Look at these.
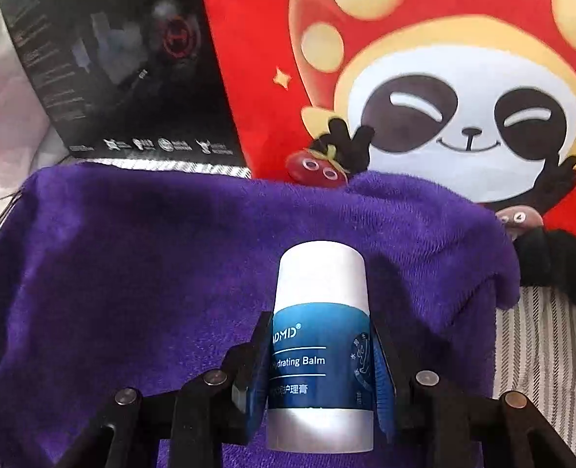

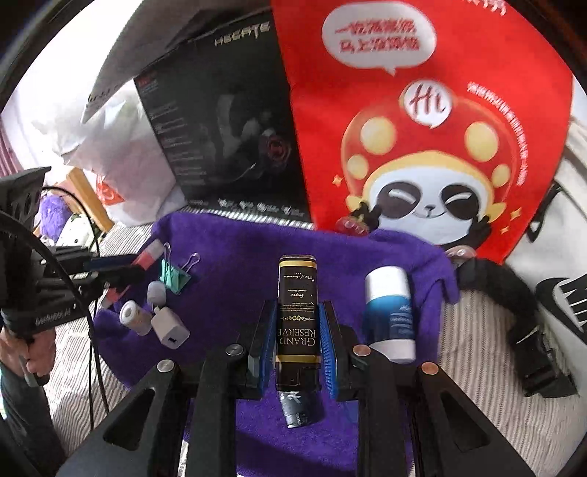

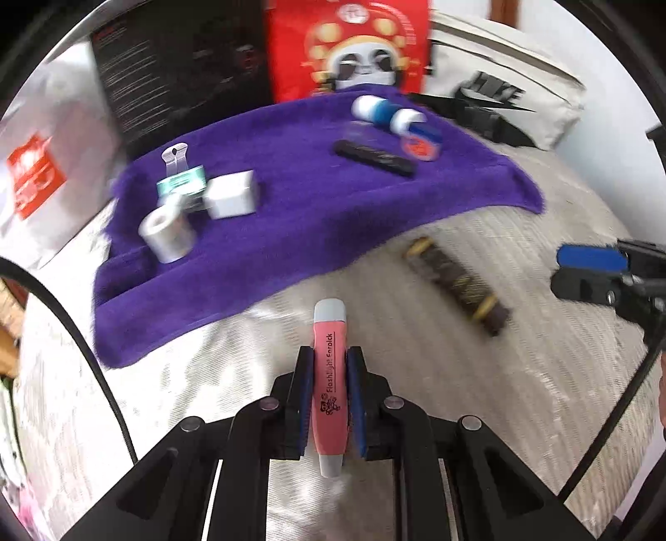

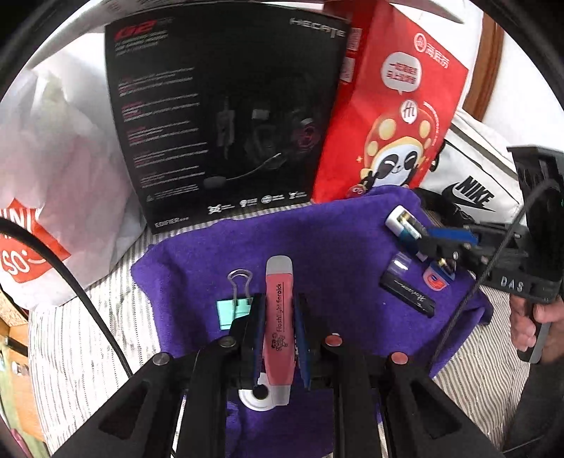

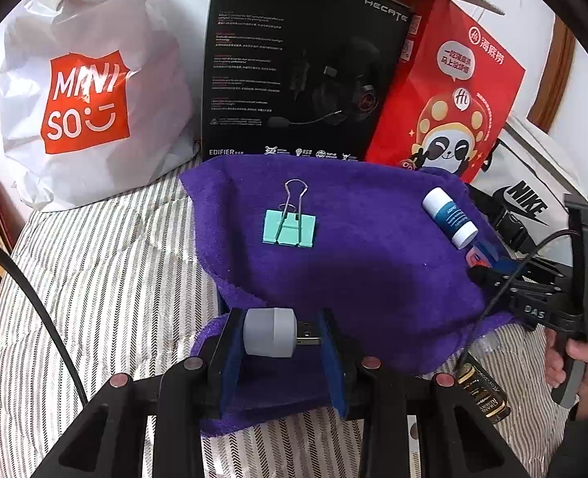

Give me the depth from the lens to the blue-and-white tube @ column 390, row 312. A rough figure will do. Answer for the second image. About 15 centimeters from the camera.
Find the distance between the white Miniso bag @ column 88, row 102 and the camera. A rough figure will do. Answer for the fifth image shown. It's roughly 12 centimeters from the lens.
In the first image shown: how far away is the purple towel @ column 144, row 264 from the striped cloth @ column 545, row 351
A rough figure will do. About 23 centimeters.
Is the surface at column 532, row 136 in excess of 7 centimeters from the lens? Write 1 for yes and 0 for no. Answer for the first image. 1
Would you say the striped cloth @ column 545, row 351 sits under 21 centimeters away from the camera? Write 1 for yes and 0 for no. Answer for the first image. 1
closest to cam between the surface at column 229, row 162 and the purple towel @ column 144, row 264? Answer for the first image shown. The purple towel @ column 144, row 264 sits closer.
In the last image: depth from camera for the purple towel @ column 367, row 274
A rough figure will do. I'd say 21 centimeters.
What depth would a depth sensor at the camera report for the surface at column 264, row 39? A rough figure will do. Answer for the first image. 10 centimeters.
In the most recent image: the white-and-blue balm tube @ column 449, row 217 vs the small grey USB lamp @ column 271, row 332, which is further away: Farther: the white-and-blue balm tube
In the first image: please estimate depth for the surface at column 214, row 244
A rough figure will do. Approximately 16 centimeters.
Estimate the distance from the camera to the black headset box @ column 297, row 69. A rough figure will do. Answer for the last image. It's 21 centimeters away.
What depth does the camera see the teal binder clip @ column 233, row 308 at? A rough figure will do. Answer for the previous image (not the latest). Close to 17 centimeters.
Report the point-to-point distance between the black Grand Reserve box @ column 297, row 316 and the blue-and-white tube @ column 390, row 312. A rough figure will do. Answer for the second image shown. I'd say 7 centimeters.
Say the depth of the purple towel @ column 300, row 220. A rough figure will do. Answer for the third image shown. Somewhere near 12 centimeters.
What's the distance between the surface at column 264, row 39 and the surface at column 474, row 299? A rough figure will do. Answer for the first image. Around 14 centimeters.
